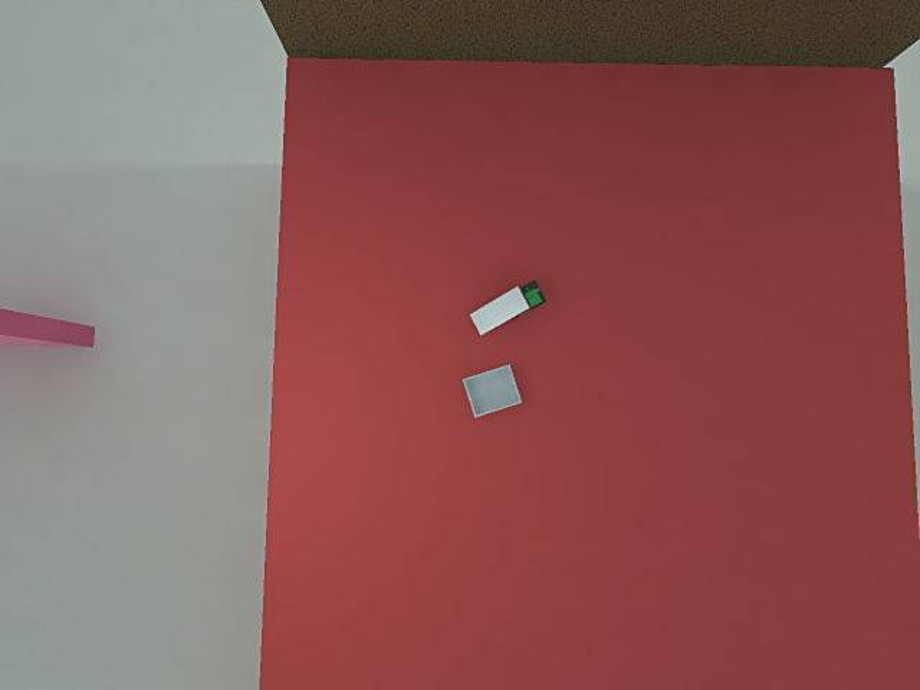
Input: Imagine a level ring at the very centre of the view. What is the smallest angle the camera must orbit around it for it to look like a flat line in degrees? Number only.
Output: 85
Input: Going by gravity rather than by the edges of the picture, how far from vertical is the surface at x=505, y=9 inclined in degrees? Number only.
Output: 0
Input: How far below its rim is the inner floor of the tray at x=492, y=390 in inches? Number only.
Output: 0.7
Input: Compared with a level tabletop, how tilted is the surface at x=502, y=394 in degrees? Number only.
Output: 0
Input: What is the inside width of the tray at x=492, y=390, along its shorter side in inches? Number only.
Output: 2.6
